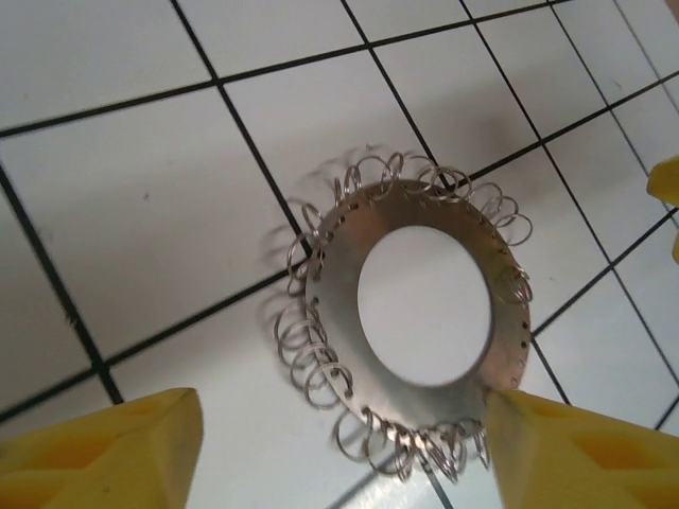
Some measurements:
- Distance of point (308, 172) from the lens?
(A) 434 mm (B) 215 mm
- B
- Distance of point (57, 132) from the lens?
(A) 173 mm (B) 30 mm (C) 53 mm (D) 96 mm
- A
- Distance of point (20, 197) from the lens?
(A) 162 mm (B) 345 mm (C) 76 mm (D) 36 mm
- A
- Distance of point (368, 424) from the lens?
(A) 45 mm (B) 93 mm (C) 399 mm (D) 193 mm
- D
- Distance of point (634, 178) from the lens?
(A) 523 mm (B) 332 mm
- B
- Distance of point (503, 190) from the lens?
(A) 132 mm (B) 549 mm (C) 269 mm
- C
